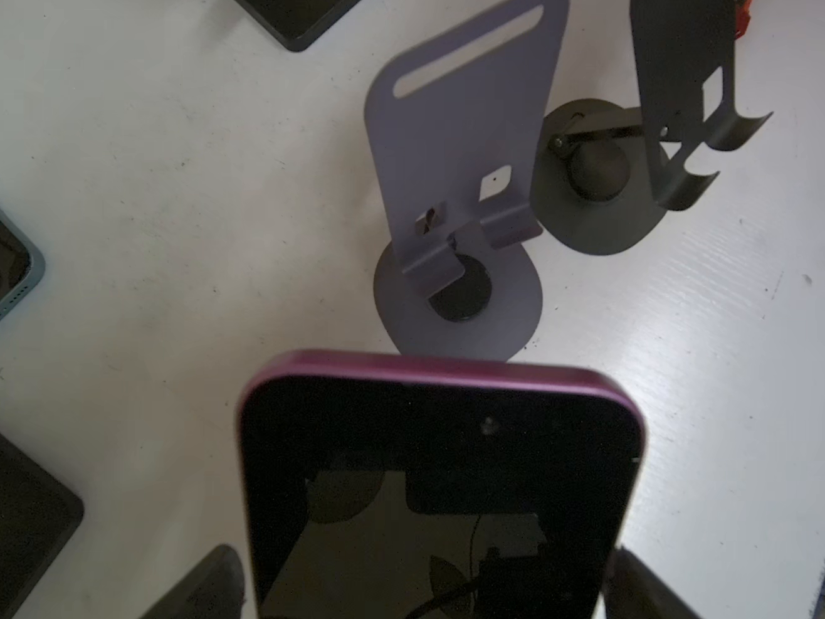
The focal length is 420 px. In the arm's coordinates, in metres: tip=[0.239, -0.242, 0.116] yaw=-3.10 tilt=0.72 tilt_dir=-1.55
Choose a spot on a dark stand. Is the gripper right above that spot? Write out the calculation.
Dark stand: at (671, 76)
Spot straight below the gripper: (419, 506)
Error right in the picture ~ 0.089 m
Error up in the picture ~ 0.146 m
Picture right, in the arm's axes = (cos(yaw), sin(yaw)) = (cos(-3.10), sin(-3.10)) = (-0.999, -0.042)
Picture up, in the arm's axes = (-sin(yaw), cos(yaw)) = (0.042, -0.999)
Move = error right * picture right + error up * picture up = 0.089 * (-0.999, -0.042) + 0.146 * (0.042, -0.999) = (-0.083, -0.150) m
Goal = tip + move = (0.239, -0.242) + (-0.083, -0.150) = (0.156, -0.392) m
Length of the move = sqrt((-0.083)**2 + (-0.150)**2) = 0.171 m
Lined up (within 0.02 m)? 0.171 >= 0.02, so no
